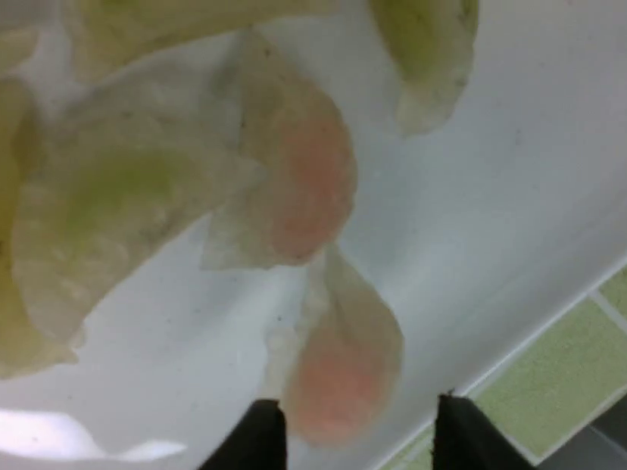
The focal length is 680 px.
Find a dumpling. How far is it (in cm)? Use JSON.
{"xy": [273, 228], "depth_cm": 13.4}
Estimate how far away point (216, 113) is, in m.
0.127
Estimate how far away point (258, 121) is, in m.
0.128
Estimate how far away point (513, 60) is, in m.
0.141
